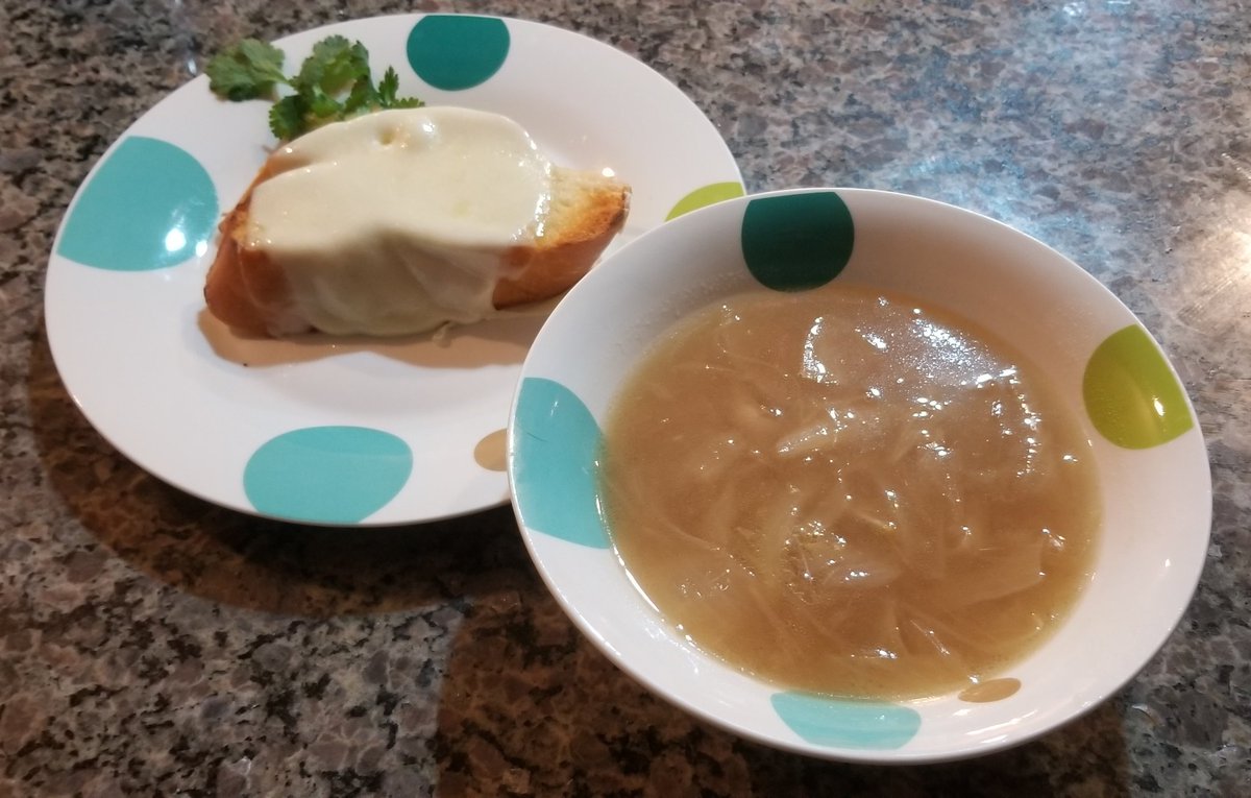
- In three-dimensional space, how far apart are the cilantro sprig at (309,87) and the toasted baguette slice at (519,271) in mm? Answer in a sentence.
- The toasted baguette slice at (519,271) lies at a distance from the cilantro sprig at (309,87) of about 111 millimeters.
- between the spot at pixel (1148,621) and the toasted baguette slice at (519,271) which is further from camera
Answer in a sentence.
- Ranking the spot at pixel (1148,621) and the toasted baguette slice at (519,271) by depth, the farther comes out as the toasted baguette slice at (519,271).
- What's the camera depth reading for the white plate at (325,381) in mm? Answer in a sentence.
- In this image, the depth of the white plate at (325,381) is roughly 370 millimeters.
